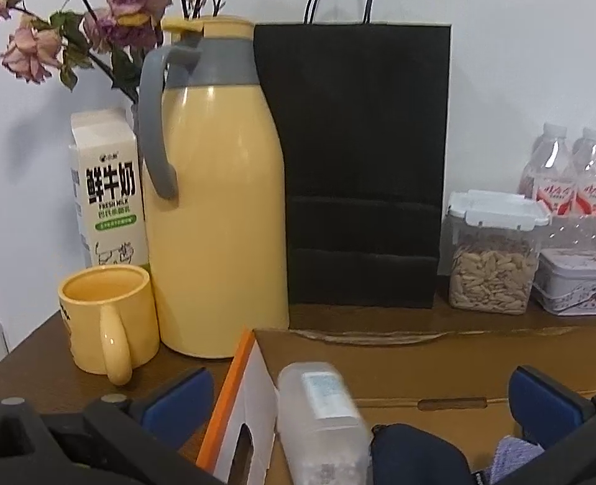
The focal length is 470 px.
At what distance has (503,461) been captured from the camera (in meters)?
0.233

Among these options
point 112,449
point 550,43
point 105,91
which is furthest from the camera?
point 105,91

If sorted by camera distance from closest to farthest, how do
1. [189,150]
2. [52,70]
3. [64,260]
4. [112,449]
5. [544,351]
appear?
[112,449] < [544,351] < [189,150] < [52,70] < [64,260]

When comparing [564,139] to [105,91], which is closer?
[564,139]

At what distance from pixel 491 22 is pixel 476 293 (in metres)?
0.357

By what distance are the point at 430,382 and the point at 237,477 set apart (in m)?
0.179

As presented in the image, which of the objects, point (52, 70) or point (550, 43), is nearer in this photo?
point (52, 70)

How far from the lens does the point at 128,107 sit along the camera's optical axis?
566 millimetres

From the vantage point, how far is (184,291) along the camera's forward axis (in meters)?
0.417

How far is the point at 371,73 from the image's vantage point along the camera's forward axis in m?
0.476

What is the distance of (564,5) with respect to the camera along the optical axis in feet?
1.632

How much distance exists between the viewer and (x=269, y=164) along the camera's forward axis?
0.418m

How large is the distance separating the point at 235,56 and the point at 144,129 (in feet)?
0.364

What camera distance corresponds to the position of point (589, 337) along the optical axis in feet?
1.058

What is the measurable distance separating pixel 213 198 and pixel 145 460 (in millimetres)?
331

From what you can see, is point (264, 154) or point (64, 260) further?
point (64, 260)

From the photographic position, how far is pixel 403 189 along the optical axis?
504mm

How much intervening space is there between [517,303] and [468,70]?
309 mm

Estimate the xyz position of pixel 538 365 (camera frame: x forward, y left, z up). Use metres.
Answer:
(0.335, -0.195, -0.102)

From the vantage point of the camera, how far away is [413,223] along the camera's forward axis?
511mm

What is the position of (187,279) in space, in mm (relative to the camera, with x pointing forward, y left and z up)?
(413, 100, -33)

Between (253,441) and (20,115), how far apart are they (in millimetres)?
687

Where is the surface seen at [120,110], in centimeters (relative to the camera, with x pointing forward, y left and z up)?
(51.5, 21.6, 15.7)
